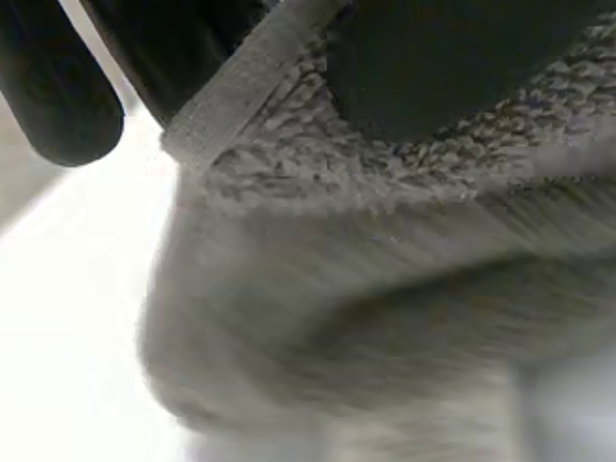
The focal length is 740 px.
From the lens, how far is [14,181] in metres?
0.561

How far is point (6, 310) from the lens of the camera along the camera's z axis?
1.407 feet

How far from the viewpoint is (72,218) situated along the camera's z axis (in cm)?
49.1

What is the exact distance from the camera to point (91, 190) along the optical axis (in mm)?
514
